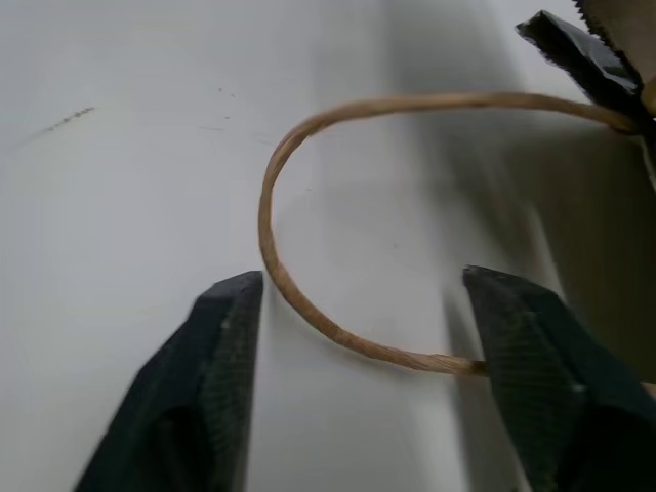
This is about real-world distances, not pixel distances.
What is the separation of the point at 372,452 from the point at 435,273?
5.2cm

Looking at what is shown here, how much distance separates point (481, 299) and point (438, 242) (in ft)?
0.120

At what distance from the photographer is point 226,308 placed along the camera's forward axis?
0.250 ft

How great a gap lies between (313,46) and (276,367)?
0.121 meters

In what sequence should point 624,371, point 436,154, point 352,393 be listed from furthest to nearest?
point 436,154
point 352,393
point 624,371

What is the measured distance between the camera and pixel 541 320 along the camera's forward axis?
0.231ft

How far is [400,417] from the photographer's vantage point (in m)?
0.096

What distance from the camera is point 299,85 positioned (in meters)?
0.142

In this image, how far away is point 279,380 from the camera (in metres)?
0.094

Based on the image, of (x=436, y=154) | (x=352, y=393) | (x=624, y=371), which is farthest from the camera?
(x=436, y=154)

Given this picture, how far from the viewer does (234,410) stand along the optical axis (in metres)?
0.073

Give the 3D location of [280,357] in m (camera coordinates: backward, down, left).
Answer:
(-0.096, 0.027, 0.010)

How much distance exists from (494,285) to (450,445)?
4.1cm

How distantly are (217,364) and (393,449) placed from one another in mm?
50

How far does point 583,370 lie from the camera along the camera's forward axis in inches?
2.40

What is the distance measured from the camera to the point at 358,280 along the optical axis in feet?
0.361

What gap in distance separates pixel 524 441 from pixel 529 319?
0.022 m

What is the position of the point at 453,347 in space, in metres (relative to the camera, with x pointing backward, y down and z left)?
(-0.106, 0.027, -0.034)

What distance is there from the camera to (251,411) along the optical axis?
0.086 meters

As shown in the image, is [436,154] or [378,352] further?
[436,154]

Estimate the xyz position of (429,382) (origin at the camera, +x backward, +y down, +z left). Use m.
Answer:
(-0.101, 0.034, -0.027)

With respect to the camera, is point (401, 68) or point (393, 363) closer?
point (393, 363)

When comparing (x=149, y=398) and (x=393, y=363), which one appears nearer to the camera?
(x=149, y=398)
